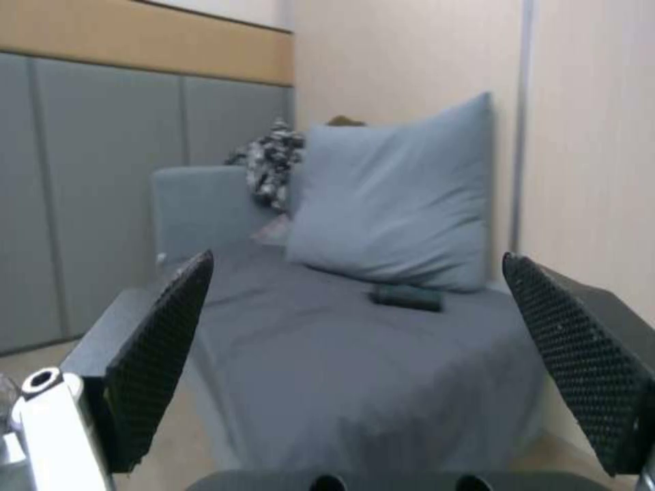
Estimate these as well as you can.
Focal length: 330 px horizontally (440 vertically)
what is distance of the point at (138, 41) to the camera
Roughly 141.7 cm.
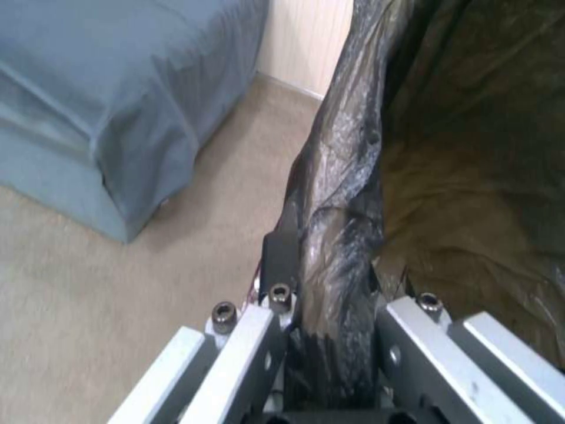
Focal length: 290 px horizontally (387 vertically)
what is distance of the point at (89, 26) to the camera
Roughly 43.2 cm.
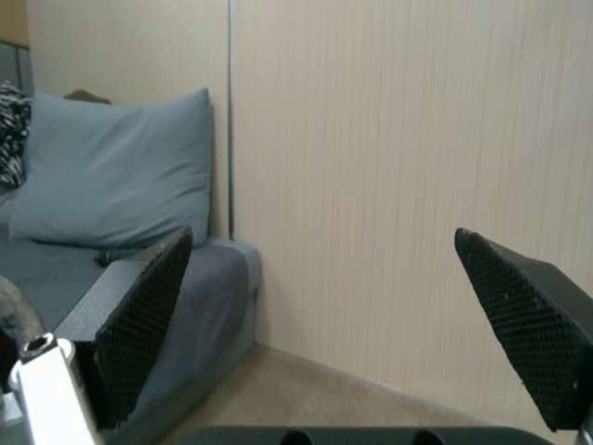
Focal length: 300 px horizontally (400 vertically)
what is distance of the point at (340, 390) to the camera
Roughly 86.9 cm.
